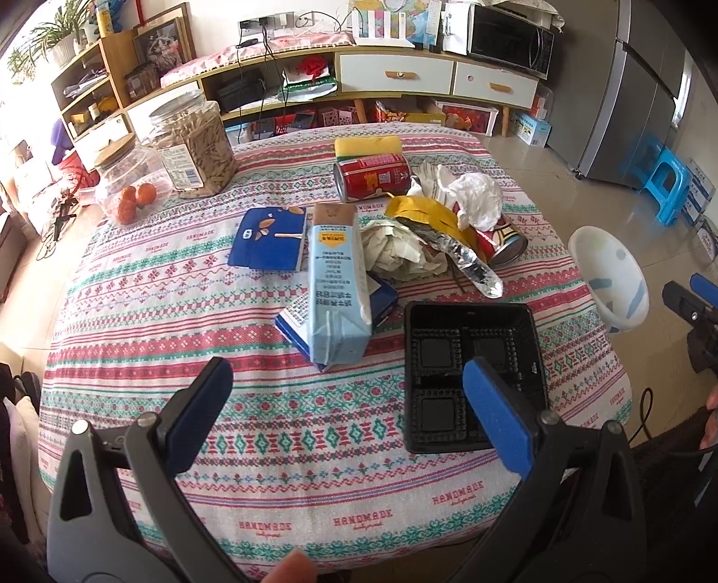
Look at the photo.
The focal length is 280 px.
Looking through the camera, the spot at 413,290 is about 25.4 cm away.
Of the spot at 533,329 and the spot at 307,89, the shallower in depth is the spot at 533,329.
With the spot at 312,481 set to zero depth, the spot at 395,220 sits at 7.2 cm.
